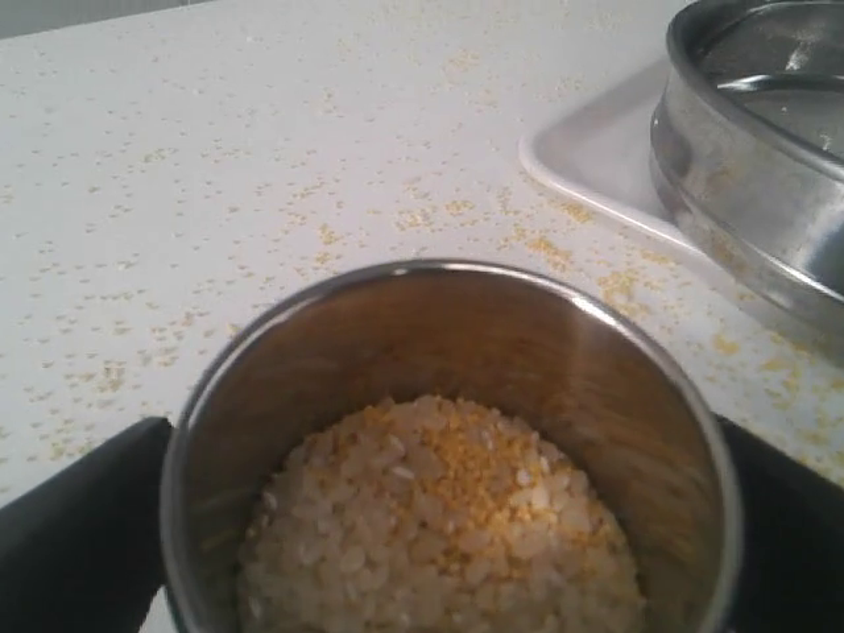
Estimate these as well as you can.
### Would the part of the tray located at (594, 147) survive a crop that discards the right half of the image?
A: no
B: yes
A

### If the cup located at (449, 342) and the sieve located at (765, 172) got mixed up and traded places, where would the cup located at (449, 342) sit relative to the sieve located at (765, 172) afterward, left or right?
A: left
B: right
B

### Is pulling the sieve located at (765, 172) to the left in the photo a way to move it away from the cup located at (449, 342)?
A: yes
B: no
B

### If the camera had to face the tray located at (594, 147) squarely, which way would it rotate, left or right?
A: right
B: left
A

